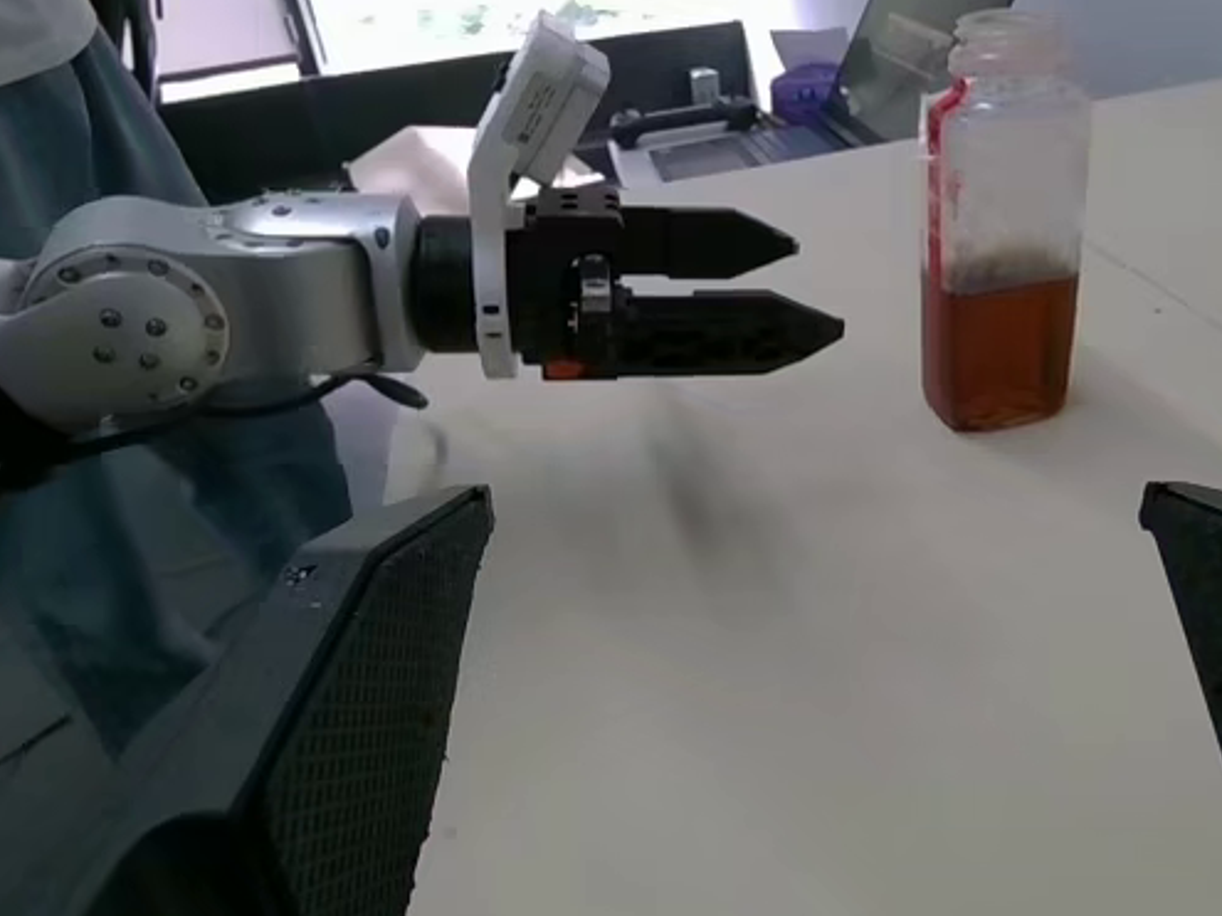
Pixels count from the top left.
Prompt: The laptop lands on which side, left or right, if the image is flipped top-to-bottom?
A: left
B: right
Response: B: right

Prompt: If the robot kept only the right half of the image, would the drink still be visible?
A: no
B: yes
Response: B: yes

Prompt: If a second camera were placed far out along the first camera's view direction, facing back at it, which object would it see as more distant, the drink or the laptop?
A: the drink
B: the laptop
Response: A: the drink

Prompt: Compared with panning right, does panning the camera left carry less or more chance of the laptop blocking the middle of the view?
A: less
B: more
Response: A: less

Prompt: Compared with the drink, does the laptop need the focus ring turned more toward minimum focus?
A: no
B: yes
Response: A: no

